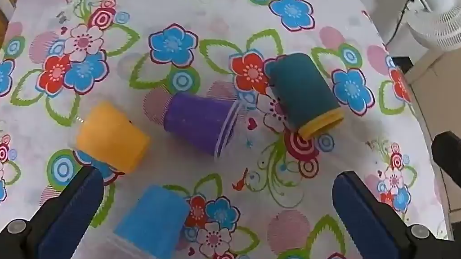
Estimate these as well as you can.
The segment joining the white floor fan at (442, 5) and the purple cup at (200, 119) has a length of 74.8 cm.
From the image, the width of the purple cup at (200, 119) is estimated at 8.0 cm.
Of the blue cup at (151, 223) and the white floor fan, the camera is farther from the white floor fan.
The flowered tablecloth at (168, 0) sits 45.4 cm from the camera.
